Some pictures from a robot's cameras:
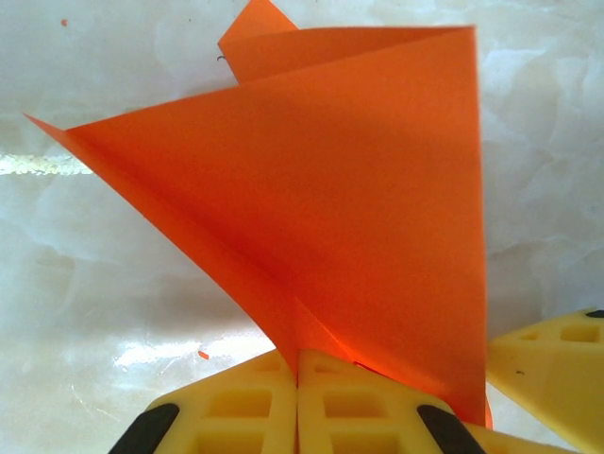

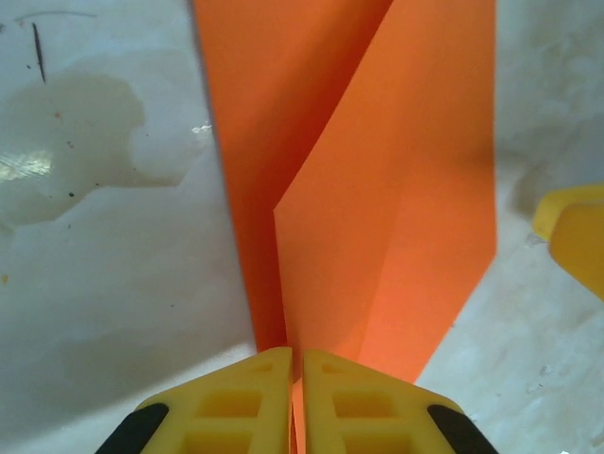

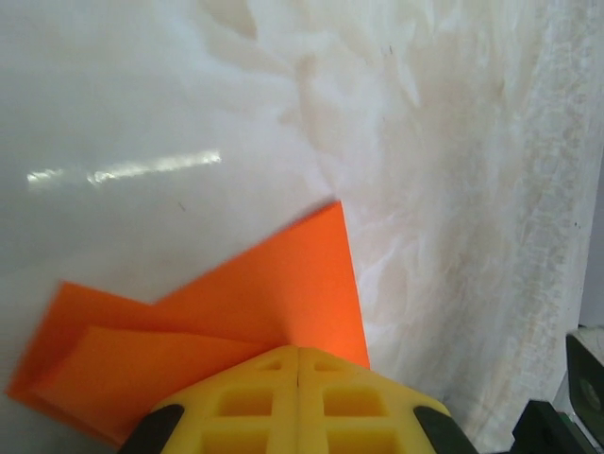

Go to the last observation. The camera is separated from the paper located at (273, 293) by eighty-seven millimetres.
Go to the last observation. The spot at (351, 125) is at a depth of one hundred millimetres.
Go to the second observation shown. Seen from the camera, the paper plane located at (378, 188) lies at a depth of one hundred seven millimetres.
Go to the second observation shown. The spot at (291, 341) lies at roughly one hundred two millimetres from the camera.
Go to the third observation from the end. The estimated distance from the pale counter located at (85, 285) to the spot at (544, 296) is one hundred fifty-seven millimetres.
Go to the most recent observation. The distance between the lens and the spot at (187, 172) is sixty-eight millimetres.
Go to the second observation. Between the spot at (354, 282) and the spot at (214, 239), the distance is forty-three millimetres.
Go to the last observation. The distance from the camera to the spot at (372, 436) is fifty-eight millimetres.
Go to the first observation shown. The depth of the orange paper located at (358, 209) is eighty-two millimetres.
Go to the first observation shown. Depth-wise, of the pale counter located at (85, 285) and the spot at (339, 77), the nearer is the spot at (339, 77).
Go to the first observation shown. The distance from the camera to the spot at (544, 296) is one hundred thirty-eight millimetres.
